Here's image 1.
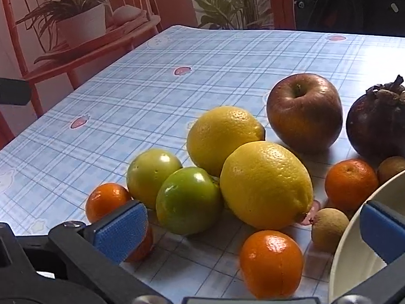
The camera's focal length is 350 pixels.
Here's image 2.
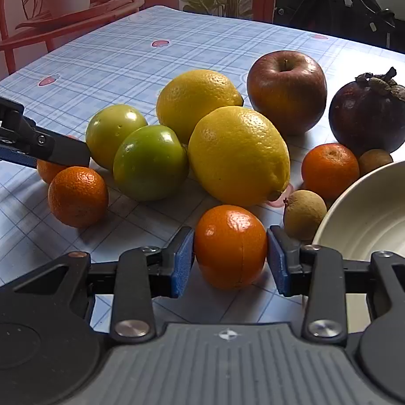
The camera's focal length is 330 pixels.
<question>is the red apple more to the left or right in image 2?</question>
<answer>right</answer>
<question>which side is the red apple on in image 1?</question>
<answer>right</answer>
